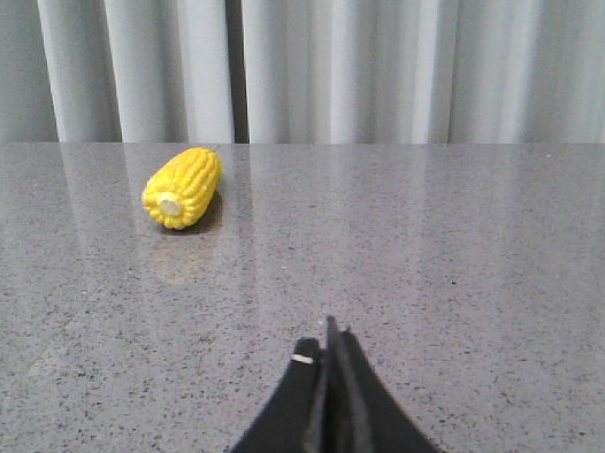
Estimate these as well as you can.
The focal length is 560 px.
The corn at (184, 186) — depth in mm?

460mm

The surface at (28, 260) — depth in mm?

421mm

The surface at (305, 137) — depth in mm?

793mm

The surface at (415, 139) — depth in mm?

761mm

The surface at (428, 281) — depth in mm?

383mm

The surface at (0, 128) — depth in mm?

798mm

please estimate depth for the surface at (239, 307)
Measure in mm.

352mm

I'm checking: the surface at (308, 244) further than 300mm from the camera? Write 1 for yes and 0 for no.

1

